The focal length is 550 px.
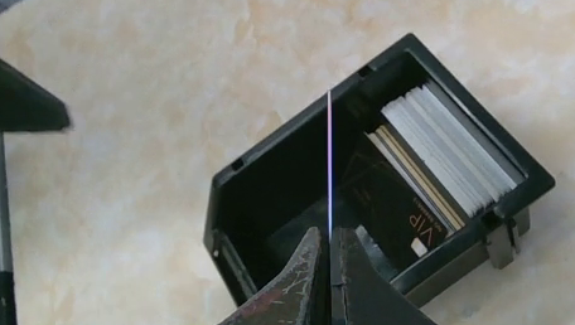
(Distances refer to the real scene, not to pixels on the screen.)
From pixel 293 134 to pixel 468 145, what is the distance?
97 millimetres

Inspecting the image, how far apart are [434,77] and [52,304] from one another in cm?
33.2

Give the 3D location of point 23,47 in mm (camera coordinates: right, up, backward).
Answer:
(-267, 118, -587)

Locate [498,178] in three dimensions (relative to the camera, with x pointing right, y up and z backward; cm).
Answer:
(10.9, -0.8, -27.0)

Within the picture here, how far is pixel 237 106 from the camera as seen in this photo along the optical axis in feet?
1.44

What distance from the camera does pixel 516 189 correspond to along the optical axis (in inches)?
9.91

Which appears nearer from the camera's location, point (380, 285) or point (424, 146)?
point (380, 285)

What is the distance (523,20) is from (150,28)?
12.96 inches

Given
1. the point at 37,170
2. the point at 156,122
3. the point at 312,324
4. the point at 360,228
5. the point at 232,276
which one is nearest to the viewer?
the point at 312,324

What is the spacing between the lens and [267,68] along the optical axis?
0.44m

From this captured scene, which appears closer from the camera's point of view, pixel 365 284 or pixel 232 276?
pixel 365 284

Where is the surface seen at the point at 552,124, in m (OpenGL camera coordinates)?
(0.167, 0.024, -0.326)

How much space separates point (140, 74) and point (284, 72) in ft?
0.47

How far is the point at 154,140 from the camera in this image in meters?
0.46

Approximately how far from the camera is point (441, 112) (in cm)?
29.8

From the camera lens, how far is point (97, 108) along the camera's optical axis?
50.3 cm

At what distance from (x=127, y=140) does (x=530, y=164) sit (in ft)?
1.09

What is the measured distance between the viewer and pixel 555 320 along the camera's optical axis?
282mm

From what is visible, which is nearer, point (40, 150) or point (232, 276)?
point (232, 276)

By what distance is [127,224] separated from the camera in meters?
0.43

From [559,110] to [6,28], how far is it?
0.56 meters

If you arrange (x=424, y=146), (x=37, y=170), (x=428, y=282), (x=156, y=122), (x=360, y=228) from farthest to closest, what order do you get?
(x=37, y=170) → (x=156, y=122) → (x=360, y=228) → (x=424, y=146) → (x=428, y=282)

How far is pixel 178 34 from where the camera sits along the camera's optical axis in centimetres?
50.0
